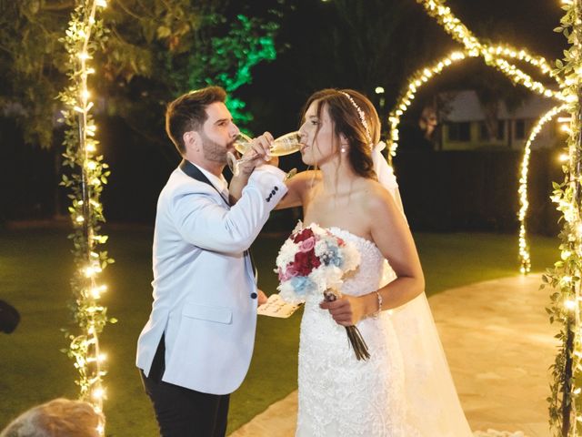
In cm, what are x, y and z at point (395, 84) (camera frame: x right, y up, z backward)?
(254, 327, -1711)

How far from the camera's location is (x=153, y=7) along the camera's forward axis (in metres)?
8.96

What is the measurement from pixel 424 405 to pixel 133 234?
1485 cm

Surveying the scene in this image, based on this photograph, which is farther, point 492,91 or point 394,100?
point 492,91

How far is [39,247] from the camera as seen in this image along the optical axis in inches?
586

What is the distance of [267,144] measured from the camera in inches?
111

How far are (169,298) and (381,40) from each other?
14.4 metres

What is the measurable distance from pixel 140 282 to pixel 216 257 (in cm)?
825

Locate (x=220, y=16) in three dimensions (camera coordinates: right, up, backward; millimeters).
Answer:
(-1315, 3757, -13102)

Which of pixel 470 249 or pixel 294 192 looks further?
pixel 470 249

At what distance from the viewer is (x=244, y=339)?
9.90ft

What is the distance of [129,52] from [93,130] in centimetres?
486

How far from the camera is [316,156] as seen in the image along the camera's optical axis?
3.07 meters

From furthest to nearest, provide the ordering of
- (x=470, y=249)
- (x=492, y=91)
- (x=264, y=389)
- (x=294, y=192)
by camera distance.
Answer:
1. (x=492, y=91)
2. (x=470, y=249)
3. (x=264, y=389)
4. (x=294, y=192)

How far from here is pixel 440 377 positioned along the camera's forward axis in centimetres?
389

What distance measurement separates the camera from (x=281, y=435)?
4824 mm

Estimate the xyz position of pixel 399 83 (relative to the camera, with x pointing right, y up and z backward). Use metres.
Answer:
(2.65, 3.30, -17.16)

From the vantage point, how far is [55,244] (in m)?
15.3

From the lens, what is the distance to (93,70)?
3.67 metres

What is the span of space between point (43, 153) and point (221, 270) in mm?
17934

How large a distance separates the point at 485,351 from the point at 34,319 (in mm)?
5239

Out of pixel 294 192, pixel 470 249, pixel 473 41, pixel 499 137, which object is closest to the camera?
pixel 294 192

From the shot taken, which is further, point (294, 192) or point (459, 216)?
point (459, 216)
